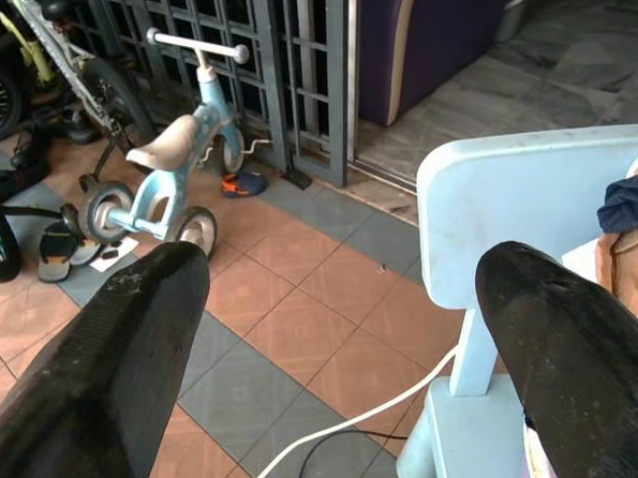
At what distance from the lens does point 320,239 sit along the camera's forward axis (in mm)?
1228

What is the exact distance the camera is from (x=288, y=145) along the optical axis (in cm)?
136.3

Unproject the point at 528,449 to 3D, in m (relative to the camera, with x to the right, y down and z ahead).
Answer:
(0.185, 0.186, 0.385)

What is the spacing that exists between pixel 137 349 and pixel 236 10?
1.300m

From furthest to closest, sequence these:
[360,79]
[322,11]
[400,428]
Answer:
1. [360,79]
2. [322,11]
3. [400,428]

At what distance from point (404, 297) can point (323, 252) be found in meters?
0.254

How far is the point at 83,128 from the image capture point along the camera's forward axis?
1.560 meters

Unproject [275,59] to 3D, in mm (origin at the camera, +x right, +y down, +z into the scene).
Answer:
(-117, -479, 1171)

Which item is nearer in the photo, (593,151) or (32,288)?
(593,151)

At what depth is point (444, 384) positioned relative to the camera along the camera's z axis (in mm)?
606

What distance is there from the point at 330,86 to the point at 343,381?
2.404 feet

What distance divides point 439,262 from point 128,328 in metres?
0.398

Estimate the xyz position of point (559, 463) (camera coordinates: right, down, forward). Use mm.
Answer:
(41, 38, 74)

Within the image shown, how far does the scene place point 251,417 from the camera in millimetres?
917

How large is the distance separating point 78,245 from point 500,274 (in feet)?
4.408

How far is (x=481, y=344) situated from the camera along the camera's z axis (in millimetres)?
520

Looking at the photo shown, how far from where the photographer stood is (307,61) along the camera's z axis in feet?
3.846

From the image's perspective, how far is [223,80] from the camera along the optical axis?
1377 millimetres

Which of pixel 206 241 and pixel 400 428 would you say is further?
pixel 206 241

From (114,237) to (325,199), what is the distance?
61.5 centimetres

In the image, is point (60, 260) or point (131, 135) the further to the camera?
point (131, 135)

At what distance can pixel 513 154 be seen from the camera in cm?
37.2

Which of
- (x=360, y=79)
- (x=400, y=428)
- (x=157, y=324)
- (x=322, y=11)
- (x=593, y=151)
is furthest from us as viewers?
(x=360, y=79)
